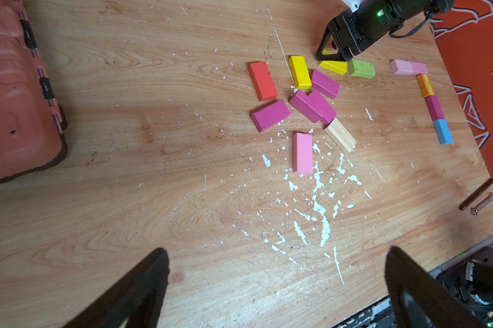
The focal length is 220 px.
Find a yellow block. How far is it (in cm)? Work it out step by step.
Pixel: (300, 74)
Endpoints: (295, 55), (304, 89)
Size in the image = √((304 − 295)² + (89 − 55)²) = 35 px
Actual size ≈ 6.2 cm
Depth = focal length × actual size ÷ size in the image = 220 × 6.2 ÷ 35 = 39.0 cm
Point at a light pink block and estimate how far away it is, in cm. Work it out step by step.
Pixel: (302, 140)
Endpoints: (302, 133), (302, 173)
Size in the image = 173 − 133 = 40 px
Actual size ≈ 6.1 cm
Depth = focal length × actual size ÷ size in the image = 220 × 6.1 ÷ 40 = 33.5 cm
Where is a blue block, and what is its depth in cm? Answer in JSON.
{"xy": [439, 124], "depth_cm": 52.0}
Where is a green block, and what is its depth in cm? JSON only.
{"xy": [360, 69], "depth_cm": 45.7}
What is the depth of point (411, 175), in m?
0.446
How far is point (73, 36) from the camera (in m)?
0.275
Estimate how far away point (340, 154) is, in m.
0.389
